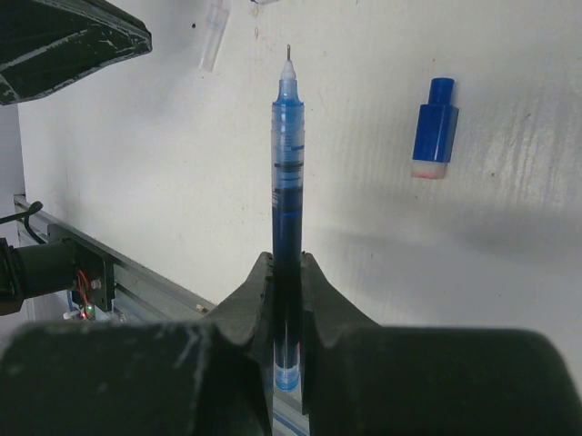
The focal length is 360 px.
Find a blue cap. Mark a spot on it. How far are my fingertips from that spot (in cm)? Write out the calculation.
Where the fingertips would meet: at (288, 262), depth: about 14.9 cm
Blue cap: at (437, 117), depth: about 14.1 cm
Forward = object depth - fingertip depth = 14.1 - 14.9 = -0.8 cm
Right of the fingertips: about 6.0 cm
Down from the fingertips: about -5.9 cm
Total distance = sqrt(forward^2 + right^2 + down^2) = sqrt((-0.8)^2 + 6.0^2 + (-5.9)^2) = 8.5 cm
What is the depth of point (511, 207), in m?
0.137
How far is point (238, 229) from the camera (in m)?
0.244
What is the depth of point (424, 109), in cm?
14.5
